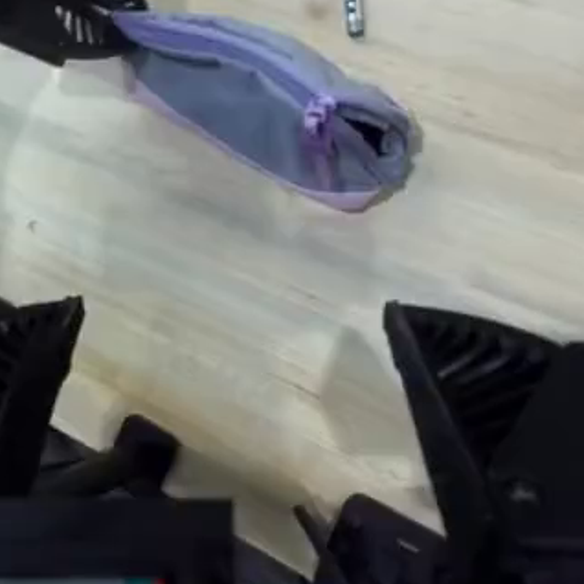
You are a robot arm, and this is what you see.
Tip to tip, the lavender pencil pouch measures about 21.4 cm.
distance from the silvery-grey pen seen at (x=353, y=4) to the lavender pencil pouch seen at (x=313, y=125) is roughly 13.5 cm
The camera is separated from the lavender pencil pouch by 38.0 cm.
